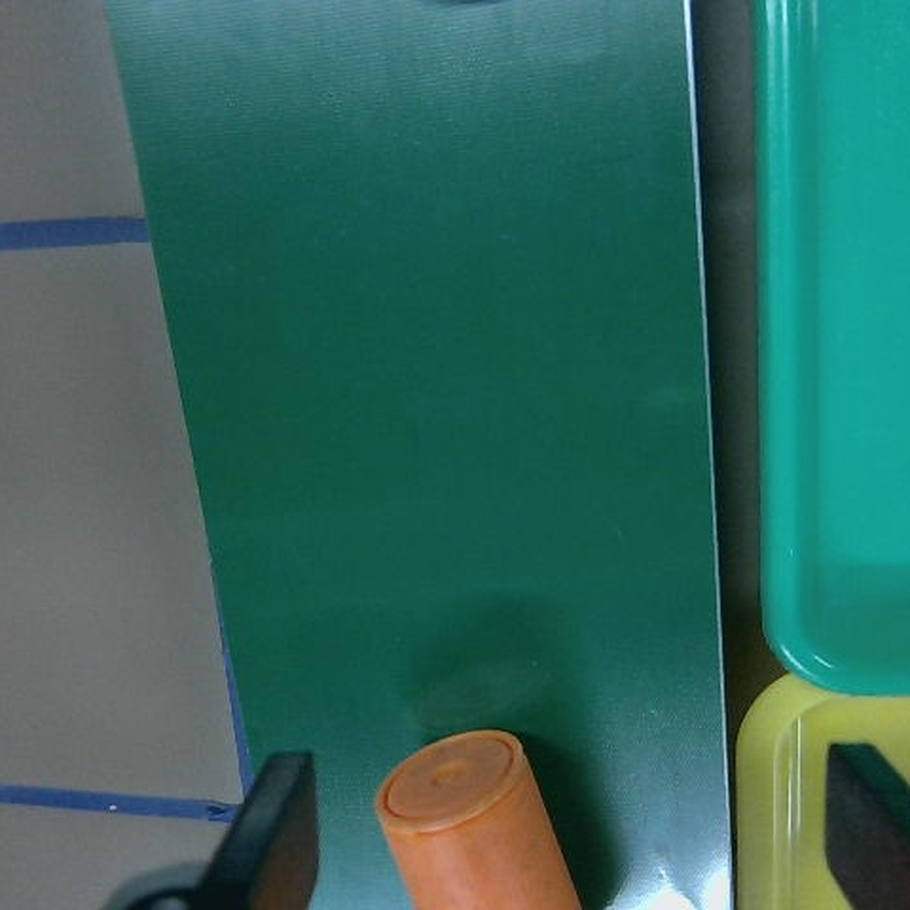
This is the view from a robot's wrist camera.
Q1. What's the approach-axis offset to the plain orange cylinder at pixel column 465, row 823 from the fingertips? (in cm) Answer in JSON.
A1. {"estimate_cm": 7.0}

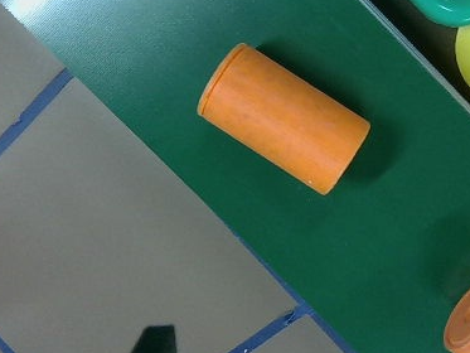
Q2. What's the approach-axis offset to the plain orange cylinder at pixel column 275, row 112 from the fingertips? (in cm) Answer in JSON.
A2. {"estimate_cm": 13.9}

